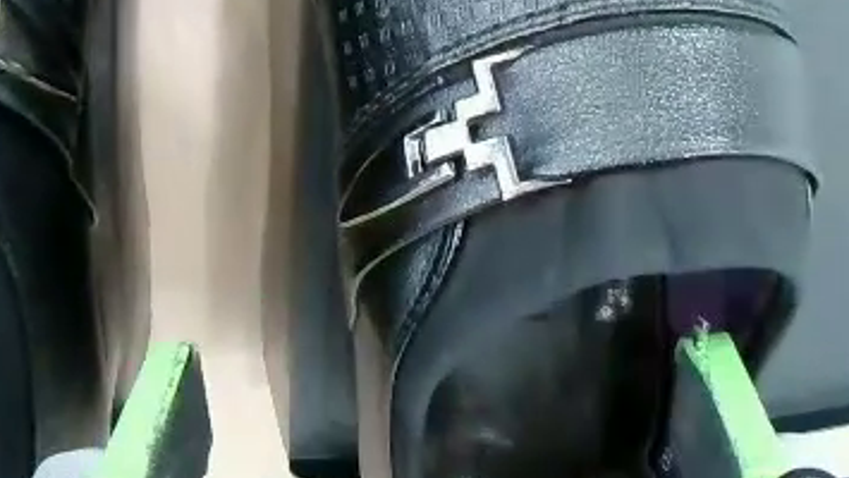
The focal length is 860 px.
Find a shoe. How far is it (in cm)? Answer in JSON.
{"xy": [565, 58], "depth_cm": 13.0}
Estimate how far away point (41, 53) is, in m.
0.135
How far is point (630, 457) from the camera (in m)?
0.182
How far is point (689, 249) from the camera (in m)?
0.118
